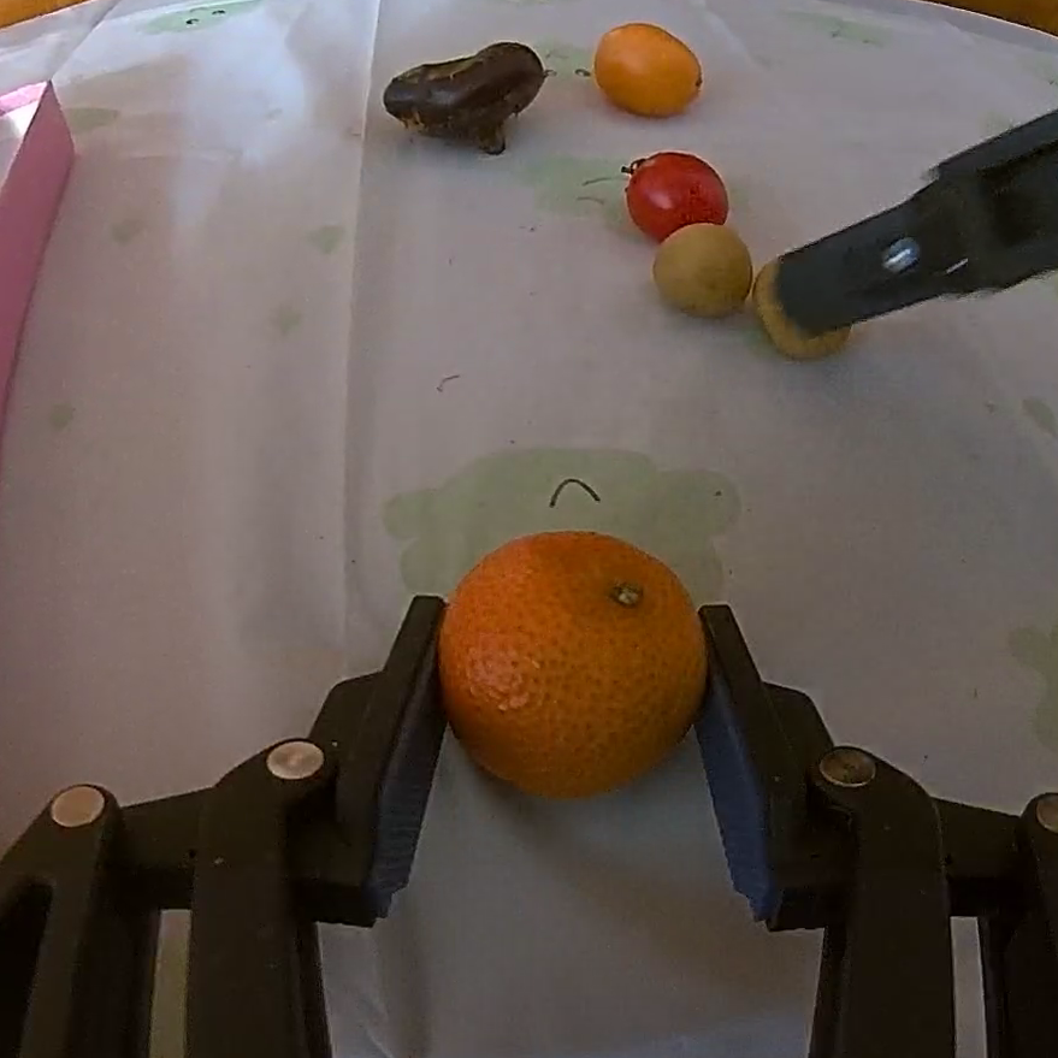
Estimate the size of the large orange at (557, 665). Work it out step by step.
Real size ≈ 3.6 cm
Edge pixels: (438, 665), (704, 665)
Size in the image = 704 − 438 = 266 px
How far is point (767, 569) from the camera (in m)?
0.138
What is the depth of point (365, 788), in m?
0.072
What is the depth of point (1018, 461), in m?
0.163
